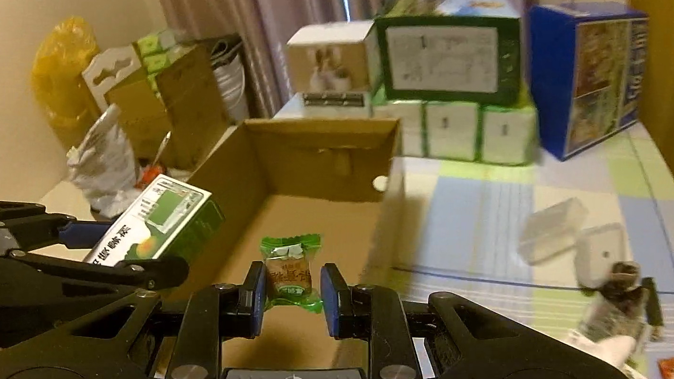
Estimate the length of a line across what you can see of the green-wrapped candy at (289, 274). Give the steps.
Physical size ≈ 2.9 cm
Edge pixels: (289, 305), (290, 236)
Apparent size = √((290 - 289)² + (305 - 236)²) = 69 px
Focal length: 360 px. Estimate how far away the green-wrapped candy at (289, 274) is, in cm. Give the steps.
Distance from the camera = focal length × physical size / apparent size = 360 × 2.9 / 69 = 15.1 cm
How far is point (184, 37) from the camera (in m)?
1.400
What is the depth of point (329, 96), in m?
0.581
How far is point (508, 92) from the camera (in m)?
0.413
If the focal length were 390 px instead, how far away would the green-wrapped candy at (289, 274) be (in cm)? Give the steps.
Distance from the camera = focal length × physical size / apparent size = 390 × 2.9 / 69 = 16.4 cm
